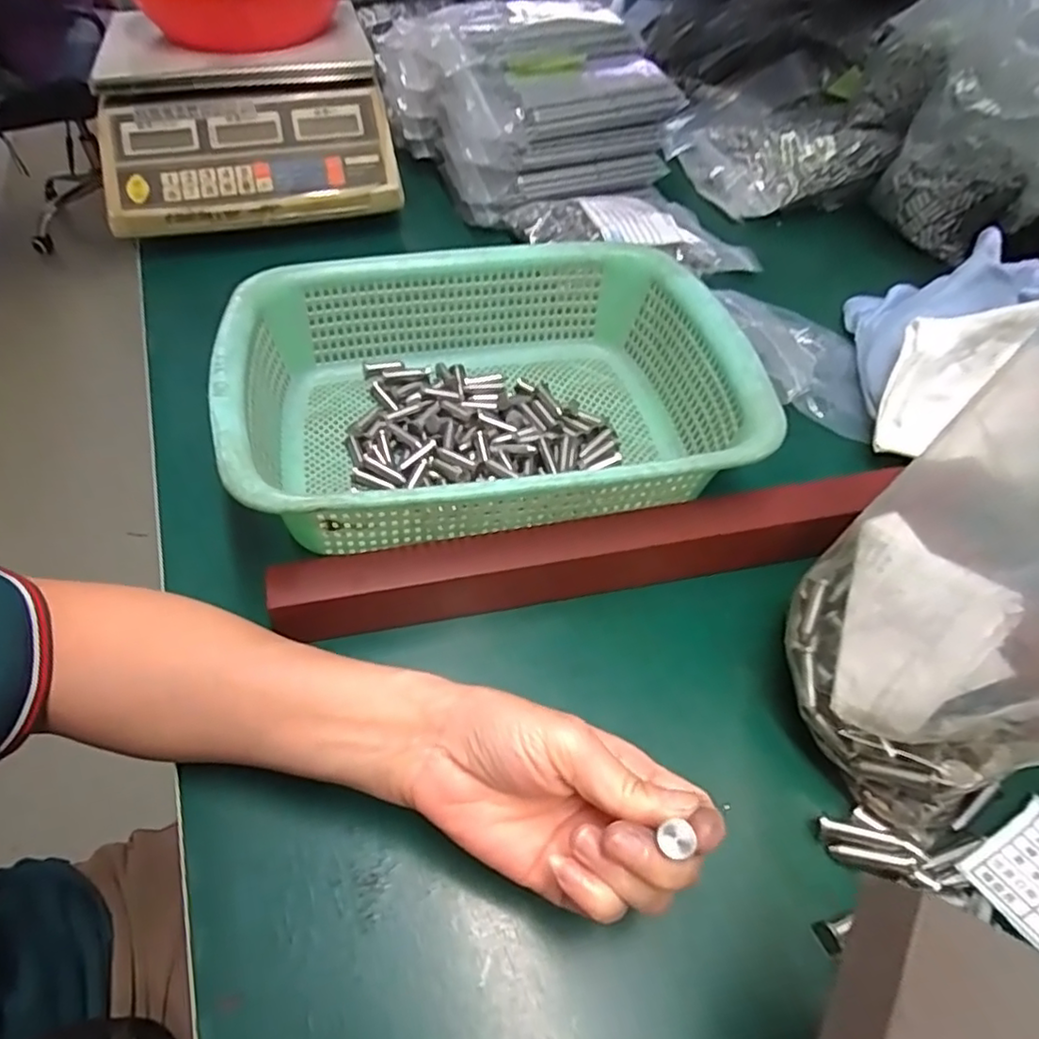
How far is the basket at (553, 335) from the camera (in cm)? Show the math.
Edges: (209, 422), (757, 357)
Real size: about 33.9 cm
Size in the image = sqrt((757 - 209)^2 + (422 - 357)^2) = 552 px
Focal length: about 630 px
Depth = focal length * real size / size in the image = 630 * 33.9 / 552 = 38.7 cm
